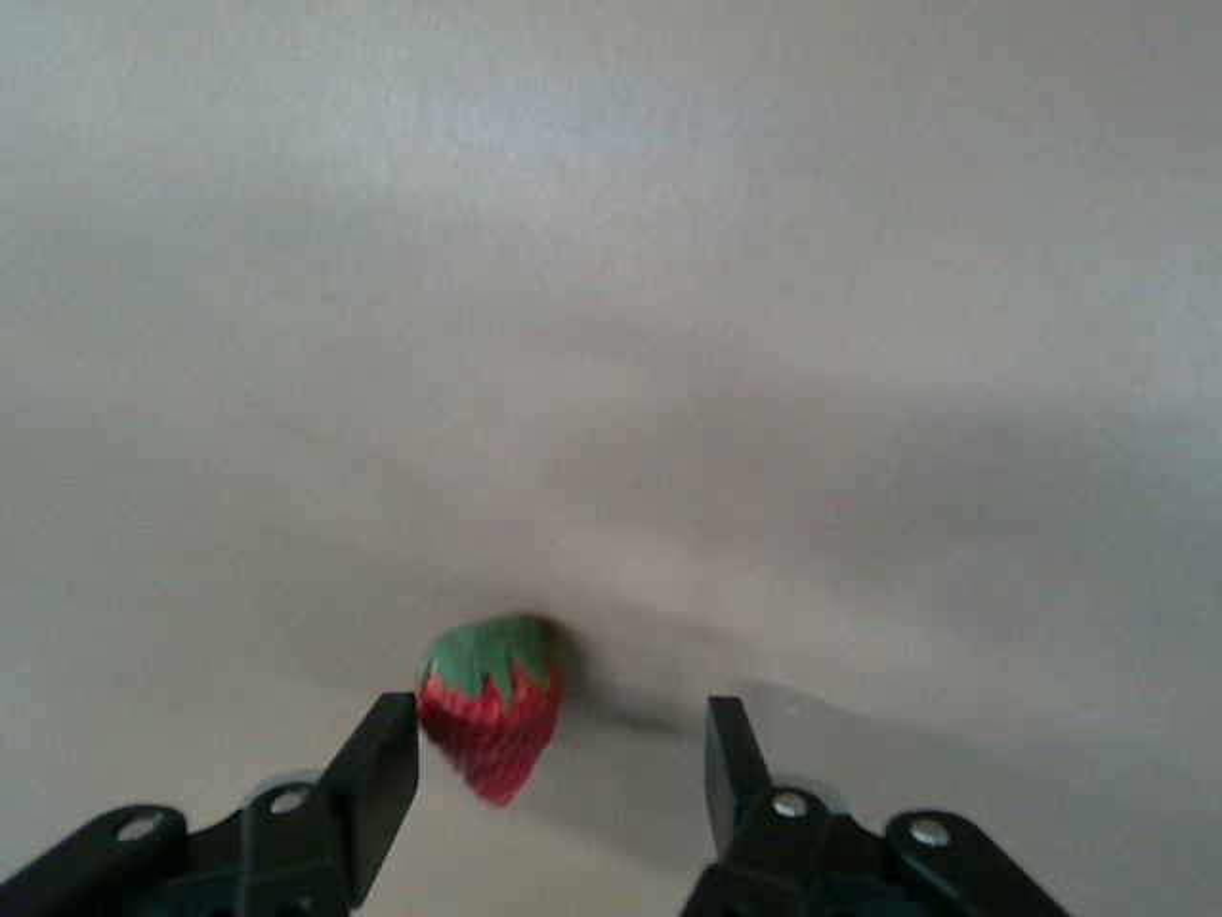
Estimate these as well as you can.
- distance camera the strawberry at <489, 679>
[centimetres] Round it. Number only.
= 15
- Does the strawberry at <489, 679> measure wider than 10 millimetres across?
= Yes
